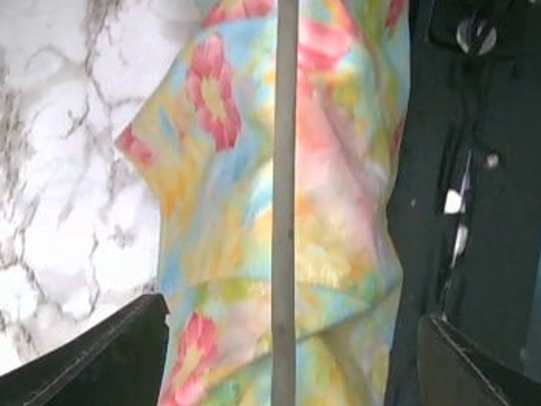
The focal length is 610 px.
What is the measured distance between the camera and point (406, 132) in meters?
0.45

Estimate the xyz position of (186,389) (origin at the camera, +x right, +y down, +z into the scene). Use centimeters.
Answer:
(-3.2, 7.1, 22.7)

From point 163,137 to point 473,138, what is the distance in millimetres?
236

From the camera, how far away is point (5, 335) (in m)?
0.40

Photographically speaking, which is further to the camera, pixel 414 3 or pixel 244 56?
pixel 414 3

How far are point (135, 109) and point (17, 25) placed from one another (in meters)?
0.11

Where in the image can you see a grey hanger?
[286, 261]

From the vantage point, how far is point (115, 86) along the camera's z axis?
44.7 cm

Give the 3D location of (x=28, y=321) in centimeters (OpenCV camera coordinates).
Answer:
(-15.9, 7.9, 40.5)

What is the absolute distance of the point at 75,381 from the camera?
98 mm

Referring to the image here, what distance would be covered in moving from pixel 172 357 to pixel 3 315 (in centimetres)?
21.1

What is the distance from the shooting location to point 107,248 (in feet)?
1.37

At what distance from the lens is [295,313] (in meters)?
0.21

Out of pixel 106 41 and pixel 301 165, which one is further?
pixel 106 41

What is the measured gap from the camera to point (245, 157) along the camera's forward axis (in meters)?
0.25

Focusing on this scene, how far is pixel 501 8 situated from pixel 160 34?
25.7cm

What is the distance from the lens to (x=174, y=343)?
0.25 metres

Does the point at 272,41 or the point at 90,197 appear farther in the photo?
the point at 90,197
